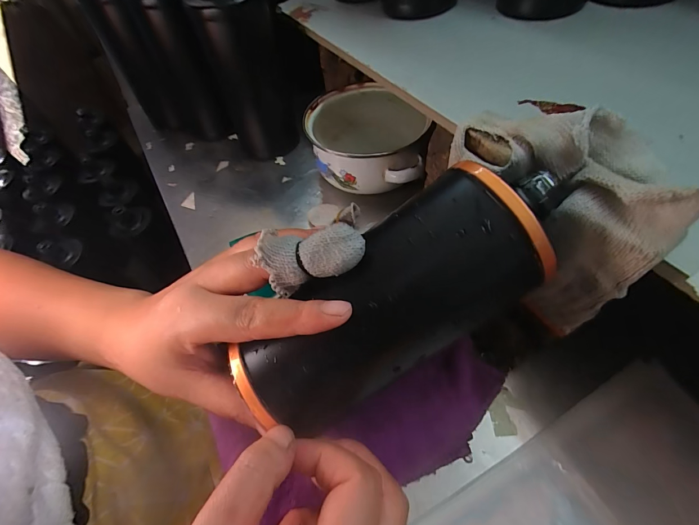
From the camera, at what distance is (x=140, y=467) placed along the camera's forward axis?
253mm

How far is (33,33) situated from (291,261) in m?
1.750

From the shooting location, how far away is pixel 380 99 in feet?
1.228

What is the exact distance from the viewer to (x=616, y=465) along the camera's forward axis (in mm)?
219

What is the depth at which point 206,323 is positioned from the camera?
0.163 m

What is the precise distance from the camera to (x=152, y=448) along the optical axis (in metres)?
0.275

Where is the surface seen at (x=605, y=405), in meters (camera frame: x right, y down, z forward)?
(0.185, 0.103, 0.236)

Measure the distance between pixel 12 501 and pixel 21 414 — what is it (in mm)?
44

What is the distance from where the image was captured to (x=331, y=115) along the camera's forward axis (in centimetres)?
37.2

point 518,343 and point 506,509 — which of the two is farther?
point 518,343

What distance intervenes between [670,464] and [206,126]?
1.976ft

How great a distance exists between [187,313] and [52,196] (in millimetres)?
732

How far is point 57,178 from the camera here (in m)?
0.680

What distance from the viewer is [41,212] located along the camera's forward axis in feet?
2.029

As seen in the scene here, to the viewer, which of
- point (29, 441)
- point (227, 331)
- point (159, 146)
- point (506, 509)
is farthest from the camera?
point (159, 146)

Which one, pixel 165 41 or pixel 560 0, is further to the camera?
pixel 165 41

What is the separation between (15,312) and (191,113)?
0.341 meters

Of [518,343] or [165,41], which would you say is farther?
[165,41]

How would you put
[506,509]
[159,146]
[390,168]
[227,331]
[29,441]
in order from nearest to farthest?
[227,331], [29,441], [506,509], [390,168], [159,146]

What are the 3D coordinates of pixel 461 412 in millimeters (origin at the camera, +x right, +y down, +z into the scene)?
(72, 97, 213)

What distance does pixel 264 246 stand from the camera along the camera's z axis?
163mm

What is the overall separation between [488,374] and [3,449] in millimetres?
286

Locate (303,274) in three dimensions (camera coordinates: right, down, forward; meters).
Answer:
(-0.023, 0.006, 0.165)
